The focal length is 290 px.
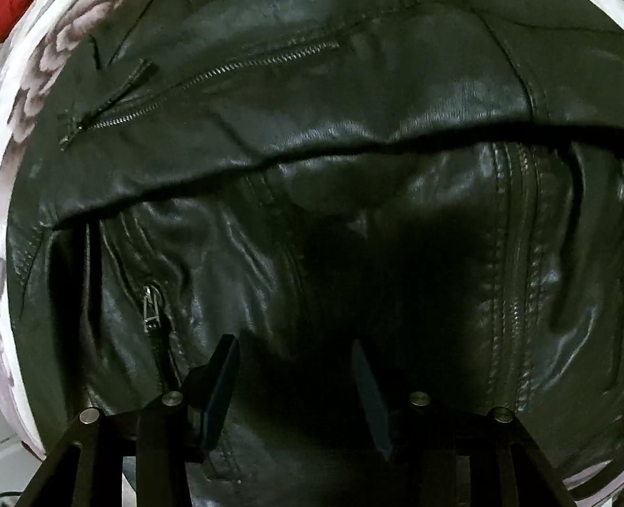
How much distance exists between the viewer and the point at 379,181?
109mm

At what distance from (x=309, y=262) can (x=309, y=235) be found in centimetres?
1.1

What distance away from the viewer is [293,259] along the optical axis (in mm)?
117

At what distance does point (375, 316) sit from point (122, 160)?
145 mm

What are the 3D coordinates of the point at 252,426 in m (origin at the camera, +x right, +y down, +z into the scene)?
(-0.028, 0.085, 0.124)

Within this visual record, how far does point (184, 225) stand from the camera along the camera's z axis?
125 millimetres

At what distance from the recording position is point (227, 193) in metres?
0.12

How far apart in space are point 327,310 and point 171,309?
3.02 inches

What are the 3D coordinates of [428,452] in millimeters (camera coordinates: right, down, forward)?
(26, 42, 47)

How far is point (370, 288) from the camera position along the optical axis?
11.3 centimetres

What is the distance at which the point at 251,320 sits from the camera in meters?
0.12

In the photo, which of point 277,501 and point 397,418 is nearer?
point 397,418

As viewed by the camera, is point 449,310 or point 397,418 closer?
point 397,418

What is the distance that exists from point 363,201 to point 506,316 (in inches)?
3.09

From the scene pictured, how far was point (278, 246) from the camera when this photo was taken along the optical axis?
118 millimetres

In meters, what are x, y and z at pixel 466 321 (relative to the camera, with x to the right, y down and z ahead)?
(0.063, 0.027, 0.105)

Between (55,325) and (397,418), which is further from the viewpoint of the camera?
(55,325)

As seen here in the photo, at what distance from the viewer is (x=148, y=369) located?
13.4 centimetres

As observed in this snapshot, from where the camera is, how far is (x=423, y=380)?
0.11 m

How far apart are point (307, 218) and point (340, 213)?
14mm

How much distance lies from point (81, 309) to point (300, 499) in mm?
182
